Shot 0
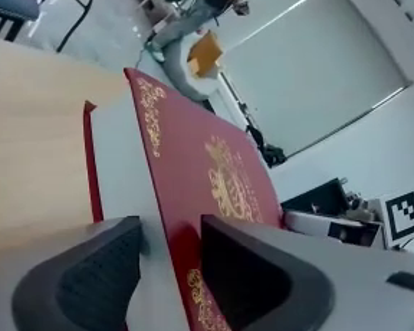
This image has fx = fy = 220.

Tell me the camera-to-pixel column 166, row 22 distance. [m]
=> 2.40 m
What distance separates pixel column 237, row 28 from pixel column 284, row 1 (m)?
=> 0.77 m
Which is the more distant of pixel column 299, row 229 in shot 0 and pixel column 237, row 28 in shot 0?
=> pixel column 237, row 28 in shot 0
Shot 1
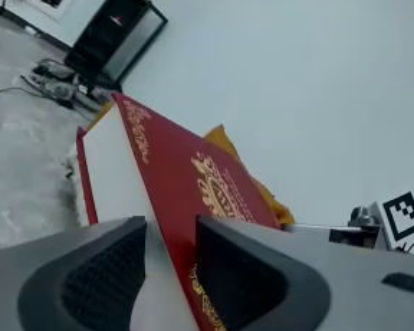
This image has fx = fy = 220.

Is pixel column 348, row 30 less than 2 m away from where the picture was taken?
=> yes
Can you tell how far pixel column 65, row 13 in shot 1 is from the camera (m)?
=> 1.60 m
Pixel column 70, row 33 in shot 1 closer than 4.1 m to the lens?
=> yes
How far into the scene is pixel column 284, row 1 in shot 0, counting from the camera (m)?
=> 2.46 m
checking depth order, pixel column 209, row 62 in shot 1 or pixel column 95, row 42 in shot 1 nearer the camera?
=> pixel column 209, row 62 in shot 1
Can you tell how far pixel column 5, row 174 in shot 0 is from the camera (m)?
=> 0.22 m
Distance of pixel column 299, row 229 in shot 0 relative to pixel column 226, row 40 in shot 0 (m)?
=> 3.13 m
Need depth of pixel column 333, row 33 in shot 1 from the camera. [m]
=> 1.02 m
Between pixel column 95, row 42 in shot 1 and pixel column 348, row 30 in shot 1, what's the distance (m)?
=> 2.15 m
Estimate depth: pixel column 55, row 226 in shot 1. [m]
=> 0.83 m
